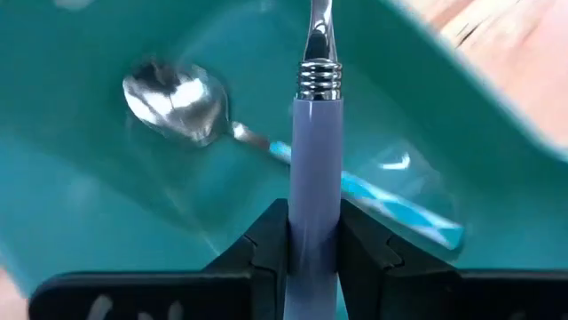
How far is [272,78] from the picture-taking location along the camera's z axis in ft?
0.504

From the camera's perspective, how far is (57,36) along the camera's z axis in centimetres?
10.8

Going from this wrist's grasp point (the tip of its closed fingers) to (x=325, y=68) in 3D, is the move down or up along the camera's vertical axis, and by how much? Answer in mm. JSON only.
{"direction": "up", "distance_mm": 44}

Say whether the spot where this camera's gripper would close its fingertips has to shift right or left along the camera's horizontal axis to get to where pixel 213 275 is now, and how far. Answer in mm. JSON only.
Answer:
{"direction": "left", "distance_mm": 19}

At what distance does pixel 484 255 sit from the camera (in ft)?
0.461

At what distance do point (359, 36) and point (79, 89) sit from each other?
13.3cm

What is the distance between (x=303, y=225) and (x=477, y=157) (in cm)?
11.3

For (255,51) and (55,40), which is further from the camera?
(255,51)

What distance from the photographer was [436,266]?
6.0 centimetres

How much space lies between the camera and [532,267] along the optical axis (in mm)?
135

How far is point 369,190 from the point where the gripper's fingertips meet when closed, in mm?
42

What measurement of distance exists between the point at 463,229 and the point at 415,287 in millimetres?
117

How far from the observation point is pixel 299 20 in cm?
15.4

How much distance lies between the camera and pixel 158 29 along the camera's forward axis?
13.9cm

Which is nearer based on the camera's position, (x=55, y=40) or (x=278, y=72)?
(x=55, y=40)

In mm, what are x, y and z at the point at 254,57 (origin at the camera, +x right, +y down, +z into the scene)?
(-17, -57, 155)

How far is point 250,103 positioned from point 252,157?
2.9cm

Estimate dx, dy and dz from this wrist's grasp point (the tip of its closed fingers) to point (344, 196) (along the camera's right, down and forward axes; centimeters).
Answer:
(1.8, -0.3, 2.8)

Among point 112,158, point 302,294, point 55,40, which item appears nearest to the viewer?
point 302,294

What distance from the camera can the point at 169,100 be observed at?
0.474 ft

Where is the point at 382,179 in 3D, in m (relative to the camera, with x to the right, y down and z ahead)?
(0.049, 0.008, 0.147)

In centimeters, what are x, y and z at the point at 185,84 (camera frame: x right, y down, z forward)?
(-5.1, -4.0, 14.6)

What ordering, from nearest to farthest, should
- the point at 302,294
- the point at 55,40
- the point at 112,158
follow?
1. the point at 302,294
2. the point at 55,40
3. the point at 112,158

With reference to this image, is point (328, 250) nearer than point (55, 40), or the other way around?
point (328, 250)

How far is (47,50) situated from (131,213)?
7.5 centimetres

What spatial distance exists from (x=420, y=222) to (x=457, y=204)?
0.024m

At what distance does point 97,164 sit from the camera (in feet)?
0.437
